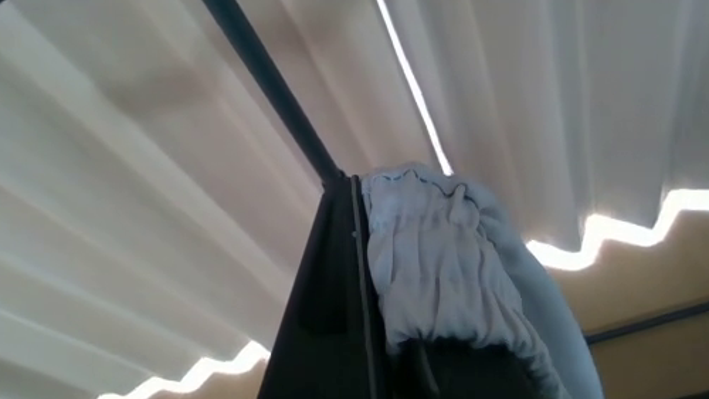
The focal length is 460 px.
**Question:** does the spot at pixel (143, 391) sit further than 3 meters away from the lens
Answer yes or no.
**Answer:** No

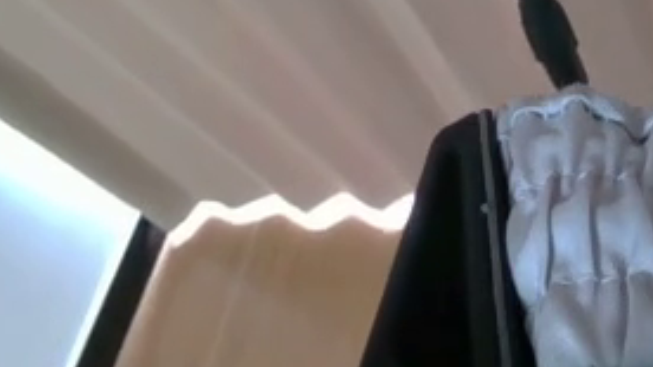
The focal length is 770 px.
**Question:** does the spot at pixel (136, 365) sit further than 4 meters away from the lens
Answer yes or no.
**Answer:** No

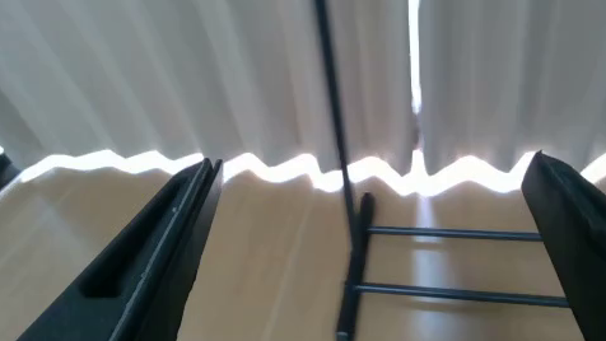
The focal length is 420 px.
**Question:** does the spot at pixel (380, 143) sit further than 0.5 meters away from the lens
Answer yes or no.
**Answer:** Yes

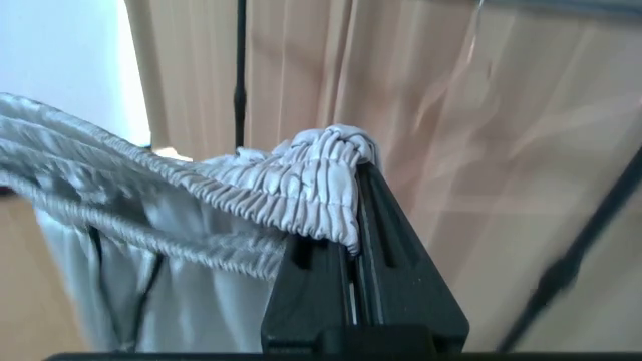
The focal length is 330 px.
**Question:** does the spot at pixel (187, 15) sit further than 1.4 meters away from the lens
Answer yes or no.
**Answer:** No

